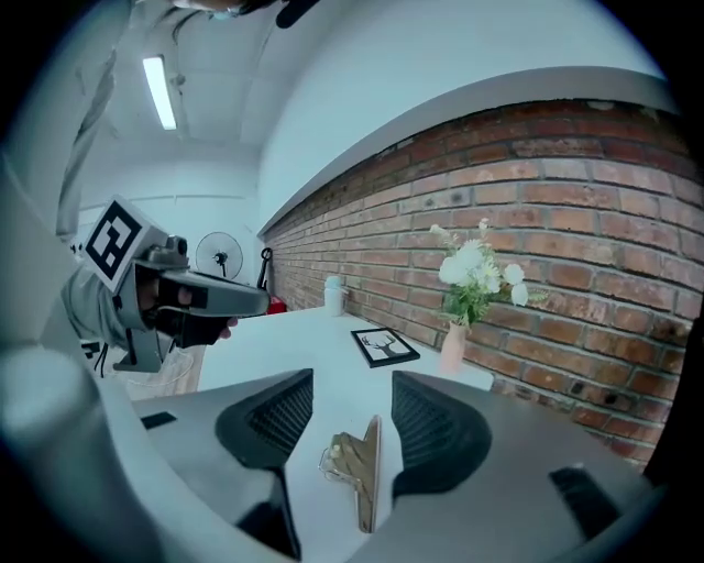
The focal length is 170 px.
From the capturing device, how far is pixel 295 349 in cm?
46.7

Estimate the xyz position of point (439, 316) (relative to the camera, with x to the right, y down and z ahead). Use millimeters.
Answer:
(253, 84, 450)

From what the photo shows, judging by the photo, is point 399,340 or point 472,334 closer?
point 472,334

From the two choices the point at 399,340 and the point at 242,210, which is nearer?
the point at 399,340

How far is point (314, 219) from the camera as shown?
1.038 m

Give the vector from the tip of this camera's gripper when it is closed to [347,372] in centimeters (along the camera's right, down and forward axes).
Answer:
(-0.7, 15.1, 26.9)

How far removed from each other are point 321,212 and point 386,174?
20.24 inches

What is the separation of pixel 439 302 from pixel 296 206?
1.349 meters

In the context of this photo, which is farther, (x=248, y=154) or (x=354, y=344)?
(x=248, y=154)

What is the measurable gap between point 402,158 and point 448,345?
0.608m

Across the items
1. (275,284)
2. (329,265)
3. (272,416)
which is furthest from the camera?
(275,284)

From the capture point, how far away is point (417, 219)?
1.568ft

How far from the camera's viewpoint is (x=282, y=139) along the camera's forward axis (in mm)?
1181

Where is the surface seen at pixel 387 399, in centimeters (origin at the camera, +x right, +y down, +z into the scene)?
(6.9, 22.1, 28.8)

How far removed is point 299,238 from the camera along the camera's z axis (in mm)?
1262

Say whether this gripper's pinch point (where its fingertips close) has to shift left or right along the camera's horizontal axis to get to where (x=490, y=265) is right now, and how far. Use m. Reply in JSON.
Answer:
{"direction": "right", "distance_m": 0.217}

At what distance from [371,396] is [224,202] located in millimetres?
3328

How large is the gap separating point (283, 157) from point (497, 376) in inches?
71.68

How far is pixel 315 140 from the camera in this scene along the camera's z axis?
2.218 ft

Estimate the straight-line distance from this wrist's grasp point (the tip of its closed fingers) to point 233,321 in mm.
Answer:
146

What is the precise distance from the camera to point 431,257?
1.498 feet

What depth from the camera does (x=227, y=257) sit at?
7.319ft

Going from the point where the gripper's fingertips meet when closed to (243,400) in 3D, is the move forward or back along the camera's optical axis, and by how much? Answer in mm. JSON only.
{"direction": "back", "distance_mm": 51}

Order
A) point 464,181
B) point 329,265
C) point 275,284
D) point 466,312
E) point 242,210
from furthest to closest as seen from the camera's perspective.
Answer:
point 242,210 > point 275,284 > point 329,265 > point 464,181 > point 466,312

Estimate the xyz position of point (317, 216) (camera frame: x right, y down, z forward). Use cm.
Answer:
(-22.7, -45.7, 100.3)

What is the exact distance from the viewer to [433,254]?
0.450 meters

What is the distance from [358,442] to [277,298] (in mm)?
2014
